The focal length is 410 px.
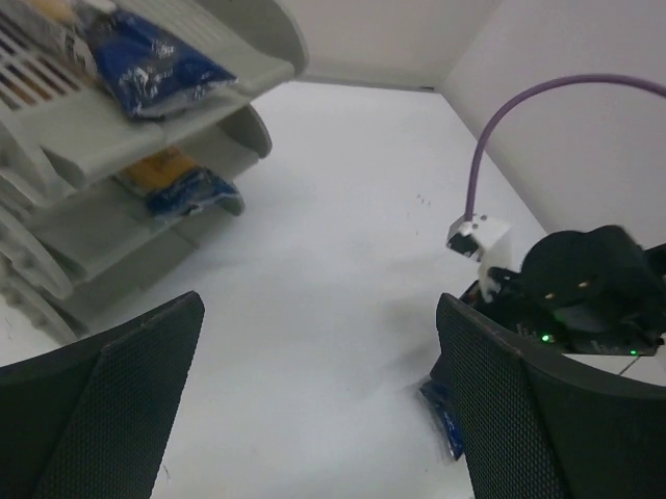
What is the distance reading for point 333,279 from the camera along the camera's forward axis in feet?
1.752

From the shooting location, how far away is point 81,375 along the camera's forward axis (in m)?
0.078

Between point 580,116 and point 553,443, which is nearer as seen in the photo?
point 553,443

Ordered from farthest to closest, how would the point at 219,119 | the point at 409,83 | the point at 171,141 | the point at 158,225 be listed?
the point at 409,83, the point at 158,225, the point at 219,119, the point at 171,141

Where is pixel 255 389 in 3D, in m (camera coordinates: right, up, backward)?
(-0.079, -0.138, -0.413)

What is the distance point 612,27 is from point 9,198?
91.2 cm

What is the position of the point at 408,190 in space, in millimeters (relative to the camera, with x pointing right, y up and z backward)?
(132, 109, -714)

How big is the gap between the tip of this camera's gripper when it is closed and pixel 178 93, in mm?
179

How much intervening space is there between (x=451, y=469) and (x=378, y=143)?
538 mm

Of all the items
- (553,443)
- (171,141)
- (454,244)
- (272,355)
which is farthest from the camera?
(272,355)

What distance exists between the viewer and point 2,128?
18.1 centimetres

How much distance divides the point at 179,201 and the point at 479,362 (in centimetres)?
28.6

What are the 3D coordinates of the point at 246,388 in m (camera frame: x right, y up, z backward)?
(-0.087, -0.136, -0.410)

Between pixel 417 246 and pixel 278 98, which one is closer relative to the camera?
pixel 417 246

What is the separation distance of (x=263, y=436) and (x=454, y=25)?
2.847 ft

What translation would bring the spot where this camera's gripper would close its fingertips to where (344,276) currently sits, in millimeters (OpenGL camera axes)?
(22, -13, -396)

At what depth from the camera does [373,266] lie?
57.8cm

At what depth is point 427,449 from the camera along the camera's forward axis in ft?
1.500

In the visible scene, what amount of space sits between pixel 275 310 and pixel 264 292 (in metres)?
0.025

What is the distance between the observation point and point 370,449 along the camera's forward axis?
0.430m

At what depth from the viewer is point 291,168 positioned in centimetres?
61.5

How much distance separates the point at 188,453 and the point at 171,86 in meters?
0.301

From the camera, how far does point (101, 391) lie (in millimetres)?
85

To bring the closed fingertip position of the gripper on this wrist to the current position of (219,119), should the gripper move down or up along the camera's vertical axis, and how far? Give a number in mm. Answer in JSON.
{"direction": "up", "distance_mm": 111}

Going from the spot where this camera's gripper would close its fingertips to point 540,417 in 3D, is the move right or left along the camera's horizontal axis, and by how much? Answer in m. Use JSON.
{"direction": "right", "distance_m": 0.043}

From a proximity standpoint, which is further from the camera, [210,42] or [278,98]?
[278,98]

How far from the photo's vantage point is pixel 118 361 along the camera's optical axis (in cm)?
9.1
